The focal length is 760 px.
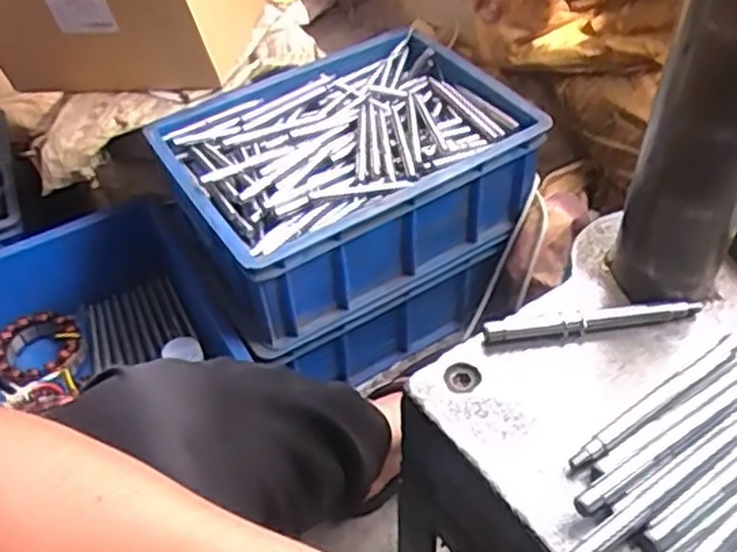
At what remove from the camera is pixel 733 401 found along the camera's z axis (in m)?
0.416

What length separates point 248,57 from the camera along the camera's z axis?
100.8 centimetres

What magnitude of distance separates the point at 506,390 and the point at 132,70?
77.2 centimetres

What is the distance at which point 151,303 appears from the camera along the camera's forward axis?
3.591 ft

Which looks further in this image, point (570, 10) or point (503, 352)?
point (570, 10)

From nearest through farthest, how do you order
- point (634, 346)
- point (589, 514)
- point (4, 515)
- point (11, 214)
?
point (4, 515) → point (589, 514) → point (634, 346) → point (11, 214)

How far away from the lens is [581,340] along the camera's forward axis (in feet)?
1.524

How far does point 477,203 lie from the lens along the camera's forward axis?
3.013ft

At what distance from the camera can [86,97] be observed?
0.990 meters

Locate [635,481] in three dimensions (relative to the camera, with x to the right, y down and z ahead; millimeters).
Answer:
(135, 104, 382)

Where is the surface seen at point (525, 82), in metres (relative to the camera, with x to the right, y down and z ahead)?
(0.240, -0.296, 1.157)

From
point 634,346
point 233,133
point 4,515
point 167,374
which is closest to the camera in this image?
point 4,515

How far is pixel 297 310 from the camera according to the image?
33.83 inches

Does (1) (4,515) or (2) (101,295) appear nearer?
(1) (4,515)

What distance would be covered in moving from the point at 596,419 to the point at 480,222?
54.2 cm

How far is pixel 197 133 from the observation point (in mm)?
934

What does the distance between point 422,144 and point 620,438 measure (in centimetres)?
56.9

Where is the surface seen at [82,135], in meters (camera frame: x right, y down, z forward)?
(-0.357, -0.175, 0.943)

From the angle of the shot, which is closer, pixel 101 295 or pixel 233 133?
pixel 233 133

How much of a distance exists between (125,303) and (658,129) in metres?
0.845

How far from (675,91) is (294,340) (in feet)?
1.828

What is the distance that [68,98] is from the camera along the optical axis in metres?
0.987

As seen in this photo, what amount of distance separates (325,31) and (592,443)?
148.4 centimetres
